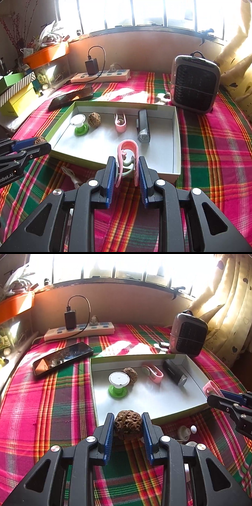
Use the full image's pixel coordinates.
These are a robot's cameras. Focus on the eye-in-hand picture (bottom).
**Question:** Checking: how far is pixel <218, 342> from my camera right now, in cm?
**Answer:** 59.1 centimeters.

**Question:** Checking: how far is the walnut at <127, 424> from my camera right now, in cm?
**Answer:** 10.2 centimeters.

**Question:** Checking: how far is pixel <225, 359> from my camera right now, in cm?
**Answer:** 69.8 centimeters.

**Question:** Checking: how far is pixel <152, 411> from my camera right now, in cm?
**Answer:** 19.4 centimeters.

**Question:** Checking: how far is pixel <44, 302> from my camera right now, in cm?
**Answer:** 35.9 centimeters.

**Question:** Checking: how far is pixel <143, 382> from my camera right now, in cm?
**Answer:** 23.9 centimeters.

